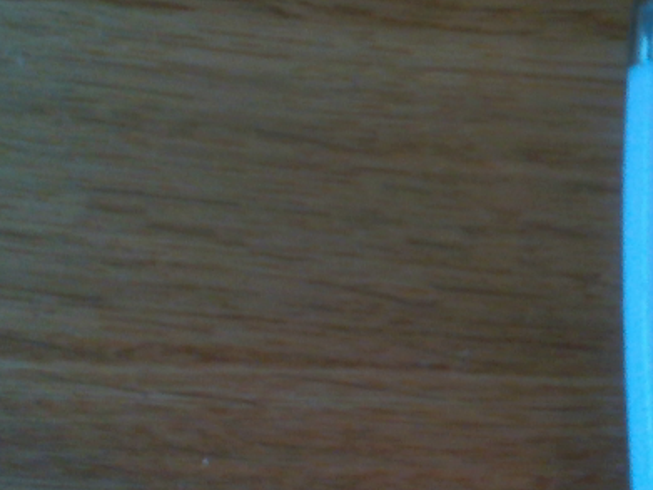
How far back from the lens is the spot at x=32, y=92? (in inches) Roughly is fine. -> Its depth is about 6 inches.
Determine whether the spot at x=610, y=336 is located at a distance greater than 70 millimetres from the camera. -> Yep
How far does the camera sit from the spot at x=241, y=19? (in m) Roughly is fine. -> Around 0.16 metres.
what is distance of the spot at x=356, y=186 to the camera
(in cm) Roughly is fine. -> Maybe 16 centimetres.
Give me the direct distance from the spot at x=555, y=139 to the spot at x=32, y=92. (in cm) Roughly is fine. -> About 8 centimetres.
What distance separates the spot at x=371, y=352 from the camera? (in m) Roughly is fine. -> Approximately 0.15 metres.
